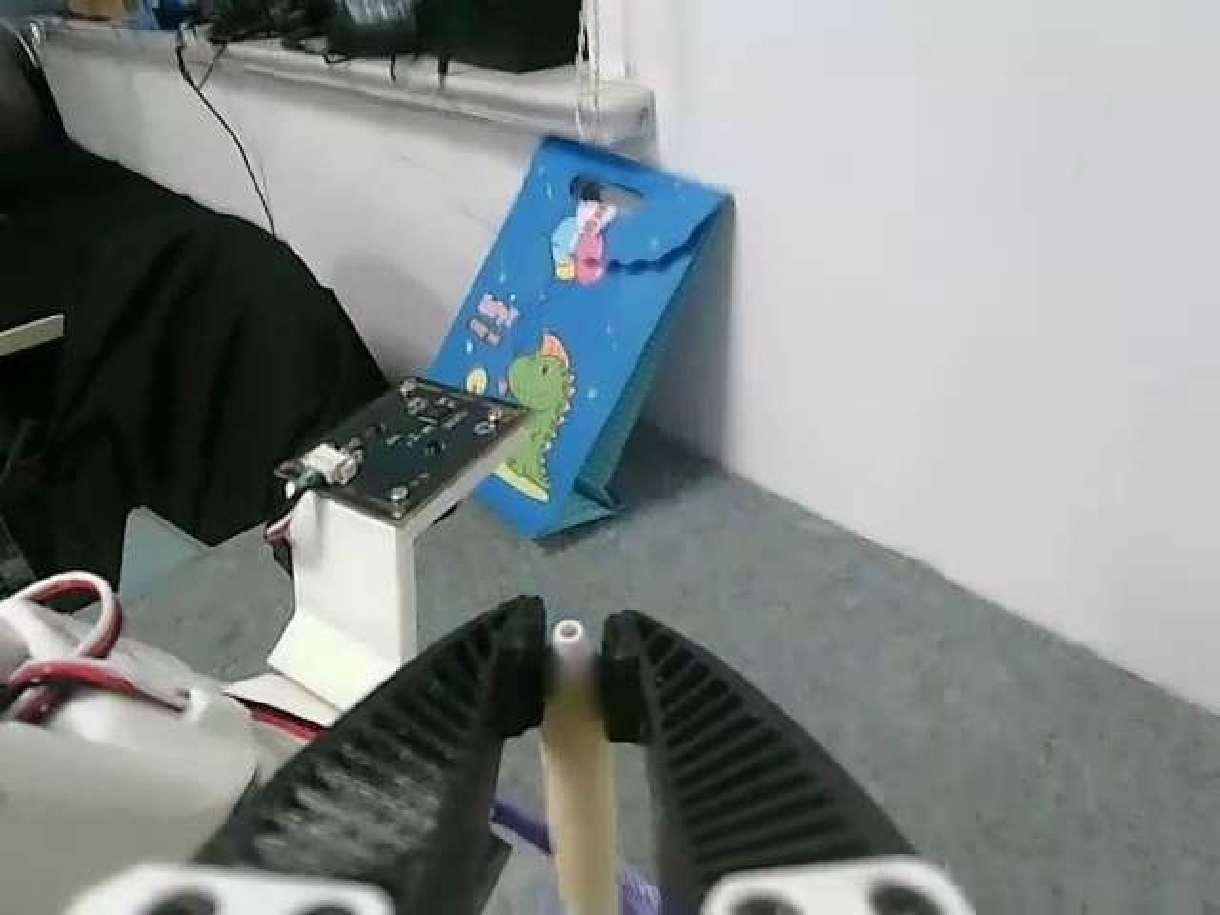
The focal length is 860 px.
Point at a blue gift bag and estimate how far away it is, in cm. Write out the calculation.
Position in the image: (572, 344)
Edges: (495, 508), (630, 157)
Size in the image = √((630 − 495)² + (508 − 157)²) = 376 px
Real size ≈ 27.7 cm
Depth = focal length × real size / size in the image = 860 × 27.7 / 376 = 63.4 cm
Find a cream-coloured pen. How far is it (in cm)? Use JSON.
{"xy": [576, 784], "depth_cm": 13.4}
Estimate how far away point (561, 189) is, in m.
0.673
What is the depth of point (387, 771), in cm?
9.0
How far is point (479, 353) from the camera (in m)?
0.697
